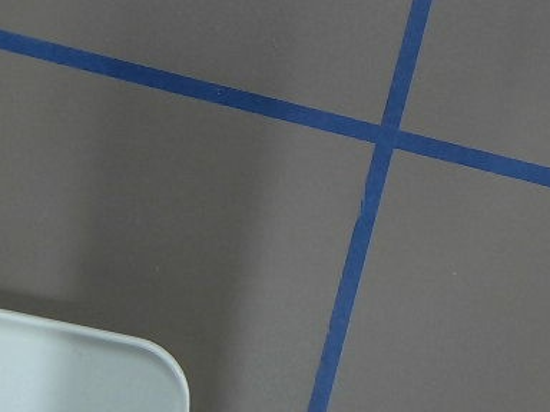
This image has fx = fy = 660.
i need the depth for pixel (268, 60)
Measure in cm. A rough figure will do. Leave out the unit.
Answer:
35
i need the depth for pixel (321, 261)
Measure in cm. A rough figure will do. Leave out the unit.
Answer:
36
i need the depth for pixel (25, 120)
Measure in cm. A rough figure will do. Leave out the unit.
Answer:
36
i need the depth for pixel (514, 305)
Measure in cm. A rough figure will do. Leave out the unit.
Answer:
35
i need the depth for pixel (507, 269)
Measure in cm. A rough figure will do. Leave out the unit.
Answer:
35
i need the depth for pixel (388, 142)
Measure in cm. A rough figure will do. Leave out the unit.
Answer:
35
